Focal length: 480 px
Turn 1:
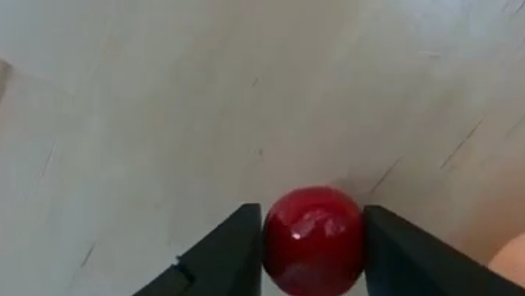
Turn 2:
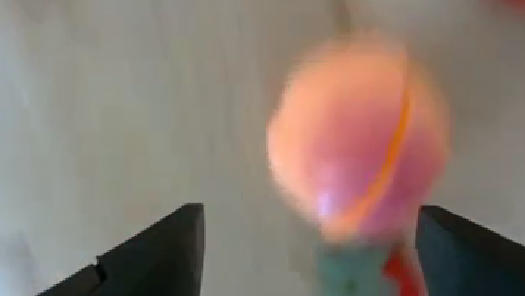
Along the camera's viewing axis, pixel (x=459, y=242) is 8.5 centimeters out.
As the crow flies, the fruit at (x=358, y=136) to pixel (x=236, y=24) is 6.5 centimeters.
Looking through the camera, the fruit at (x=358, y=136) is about 12.2 centimeters away.
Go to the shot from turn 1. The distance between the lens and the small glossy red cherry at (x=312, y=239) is 9.9 centimeters.
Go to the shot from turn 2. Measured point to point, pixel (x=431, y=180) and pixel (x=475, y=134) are 4.6 centimeters apart.
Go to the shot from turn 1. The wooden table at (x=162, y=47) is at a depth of 10.8 centimeters.
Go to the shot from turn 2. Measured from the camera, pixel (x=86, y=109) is 18.0 centimeters away.
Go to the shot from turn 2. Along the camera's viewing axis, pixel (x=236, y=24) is 16.2 centimeters out.
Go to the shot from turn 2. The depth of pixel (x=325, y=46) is 15.9 centimeters.
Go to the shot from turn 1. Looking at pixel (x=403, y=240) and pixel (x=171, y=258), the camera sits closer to pixel (x=403, y=240).
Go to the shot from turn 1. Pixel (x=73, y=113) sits 11.5 centimeters from the camera.
